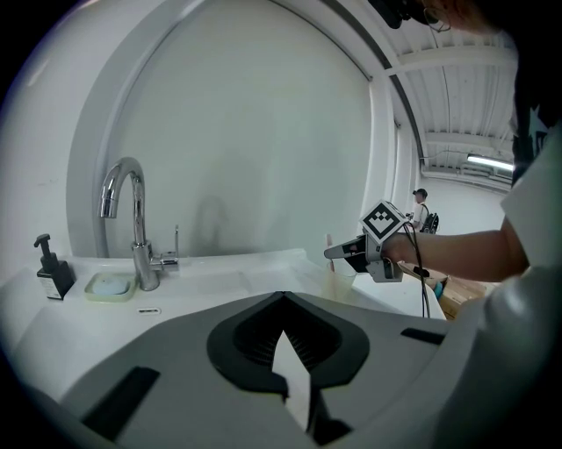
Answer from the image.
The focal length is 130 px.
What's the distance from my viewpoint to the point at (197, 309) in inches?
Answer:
8.8
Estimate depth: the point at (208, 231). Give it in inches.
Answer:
17.6
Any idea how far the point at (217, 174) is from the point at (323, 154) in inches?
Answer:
22.3
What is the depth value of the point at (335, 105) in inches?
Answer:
25.7
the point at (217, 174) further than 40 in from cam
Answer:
no
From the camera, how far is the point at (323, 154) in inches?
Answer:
26.5
